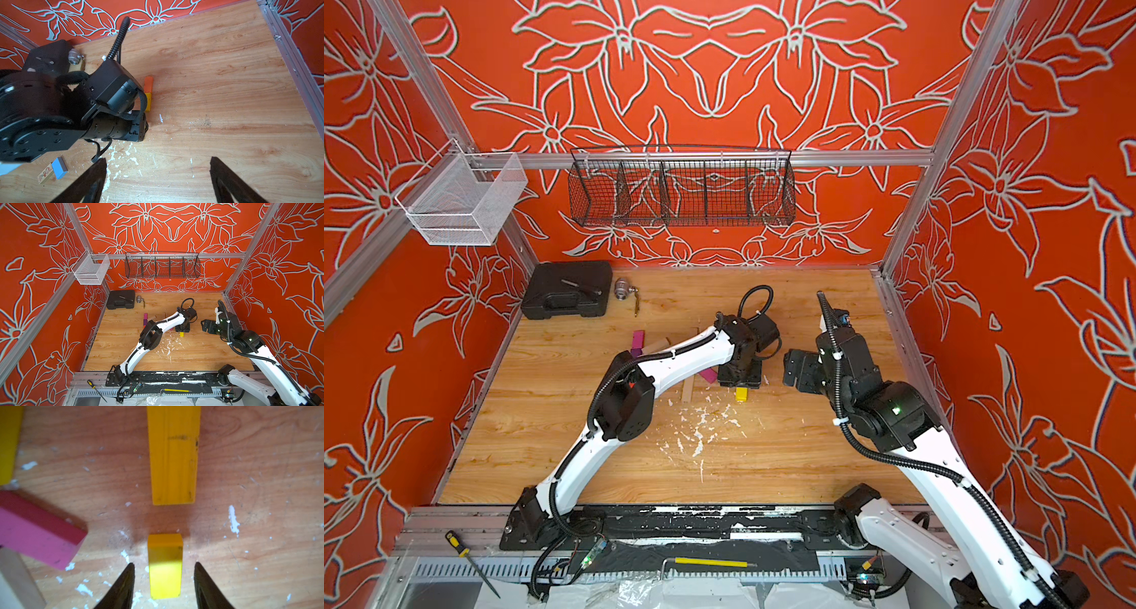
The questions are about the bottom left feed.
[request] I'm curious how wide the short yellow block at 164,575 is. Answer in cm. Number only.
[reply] 2.7
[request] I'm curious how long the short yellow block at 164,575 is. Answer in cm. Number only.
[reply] 5.6
